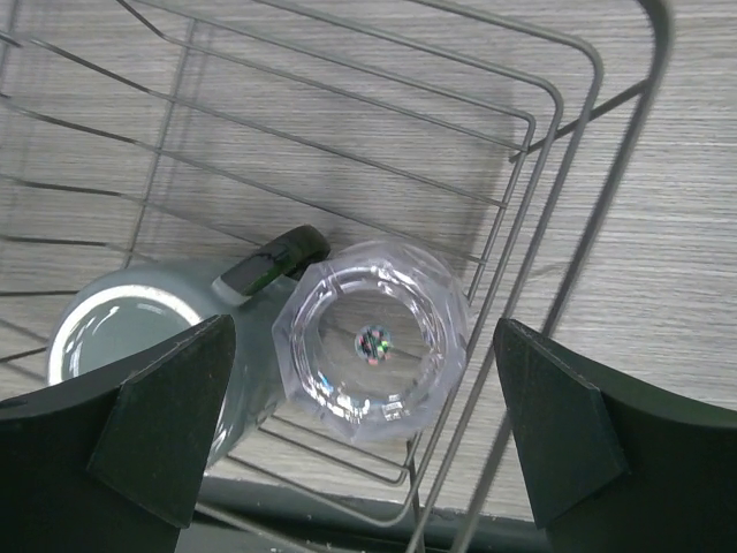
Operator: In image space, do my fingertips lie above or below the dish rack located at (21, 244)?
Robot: below
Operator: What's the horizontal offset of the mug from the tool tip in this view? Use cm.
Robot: left: 8cm
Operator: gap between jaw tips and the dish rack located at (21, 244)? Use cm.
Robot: about 27cm
